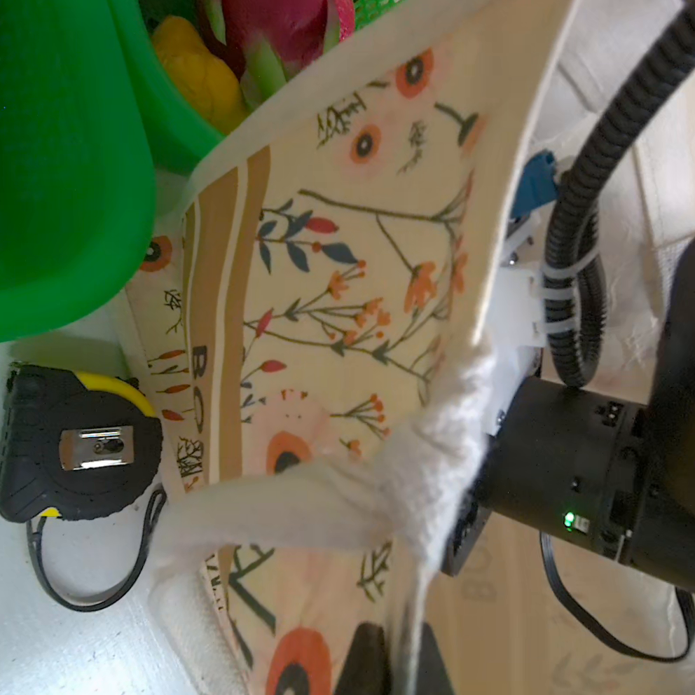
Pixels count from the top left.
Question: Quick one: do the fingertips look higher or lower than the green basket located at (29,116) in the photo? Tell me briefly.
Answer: In the photo, the fingertips appear lower than the green basket located at (29,116).

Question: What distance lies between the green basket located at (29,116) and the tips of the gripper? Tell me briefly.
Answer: Close to 0.259m.

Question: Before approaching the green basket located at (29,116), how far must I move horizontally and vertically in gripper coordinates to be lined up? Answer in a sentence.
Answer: Move 0.161m to the left and 0.094m up.

